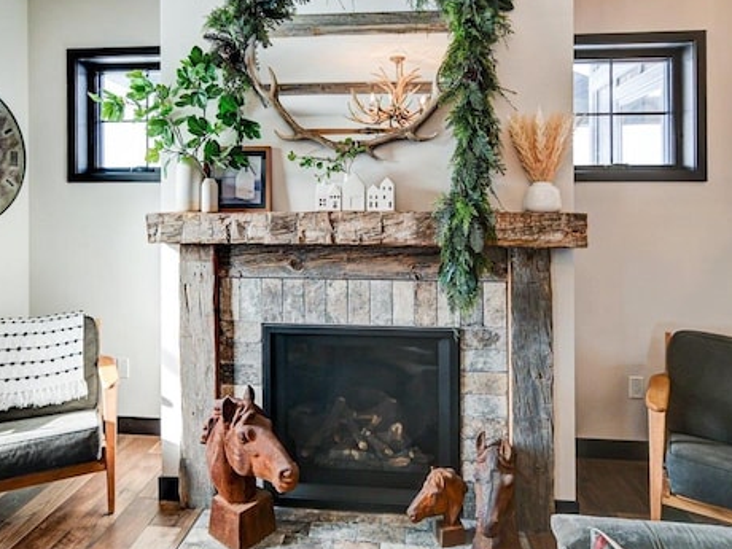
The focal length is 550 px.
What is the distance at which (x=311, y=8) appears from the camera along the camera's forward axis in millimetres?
2518

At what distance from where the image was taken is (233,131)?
255cm

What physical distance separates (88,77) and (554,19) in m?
2.71

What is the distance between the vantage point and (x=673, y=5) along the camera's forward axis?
311 centimetres

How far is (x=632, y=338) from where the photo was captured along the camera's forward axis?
316cm

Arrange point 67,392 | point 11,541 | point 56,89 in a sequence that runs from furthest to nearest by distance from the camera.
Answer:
point 56,89 → point 67,392 → point 11,541

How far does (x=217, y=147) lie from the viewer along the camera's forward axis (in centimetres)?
244

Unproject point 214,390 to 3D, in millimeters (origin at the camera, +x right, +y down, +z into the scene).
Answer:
(-704, 538, 2496)

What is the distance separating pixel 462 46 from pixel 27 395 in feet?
8.37

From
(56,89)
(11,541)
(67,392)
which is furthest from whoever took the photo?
(56,89)

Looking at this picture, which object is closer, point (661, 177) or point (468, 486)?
point (468, 486)

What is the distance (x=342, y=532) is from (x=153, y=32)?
9.82ft

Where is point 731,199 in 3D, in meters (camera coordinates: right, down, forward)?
(1.98, -0.40, 3.09)

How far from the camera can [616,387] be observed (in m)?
3.18

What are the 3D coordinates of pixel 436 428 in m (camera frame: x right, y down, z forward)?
(0.32, 0.71, 2.51)

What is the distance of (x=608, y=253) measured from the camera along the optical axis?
10.4 feet

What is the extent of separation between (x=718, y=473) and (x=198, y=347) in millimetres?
2185

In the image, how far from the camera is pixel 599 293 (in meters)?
3.17

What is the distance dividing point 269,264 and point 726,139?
8.38ft

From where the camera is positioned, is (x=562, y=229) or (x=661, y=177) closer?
(x=562, y=229)

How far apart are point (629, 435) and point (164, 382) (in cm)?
258

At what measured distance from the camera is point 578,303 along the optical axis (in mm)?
3170

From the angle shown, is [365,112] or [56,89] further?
[56,89]
